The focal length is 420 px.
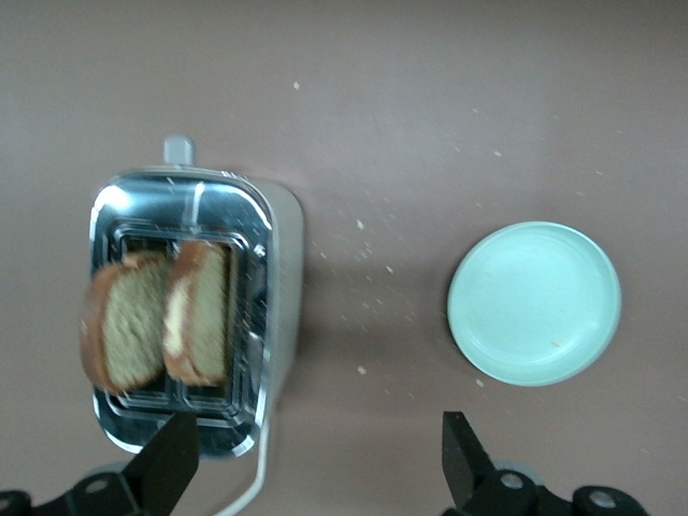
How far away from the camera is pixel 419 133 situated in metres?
0.484

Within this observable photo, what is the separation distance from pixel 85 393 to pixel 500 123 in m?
0.626

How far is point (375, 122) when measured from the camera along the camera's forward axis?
1.587ft

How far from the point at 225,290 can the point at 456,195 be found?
294mm

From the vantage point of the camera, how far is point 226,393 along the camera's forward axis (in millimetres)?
349

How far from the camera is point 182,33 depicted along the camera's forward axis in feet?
1.557

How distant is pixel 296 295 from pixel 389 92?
25.5 centimetres

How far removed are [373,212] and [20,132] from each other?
435 millimetres

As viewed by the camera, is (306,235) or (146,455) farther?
(306,235)

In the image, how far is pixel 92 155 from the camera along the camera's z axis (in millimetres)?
499

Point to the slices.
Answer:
(162,323)

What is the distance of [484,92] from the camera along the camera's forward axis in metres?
0.475

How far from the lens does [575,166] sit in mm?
485

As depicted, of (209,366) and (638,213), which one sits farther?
(638,213)

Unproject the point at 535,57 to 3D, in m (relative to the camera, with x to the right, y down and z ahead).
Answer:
(0.214, -0.232, 0.468)

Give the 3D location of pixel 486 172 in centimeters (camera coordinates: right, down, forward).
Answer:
(16.4, -10.6, 48.9)

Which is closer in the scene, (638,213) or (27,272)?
(638,213)

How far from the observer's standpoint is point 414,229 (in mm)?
502
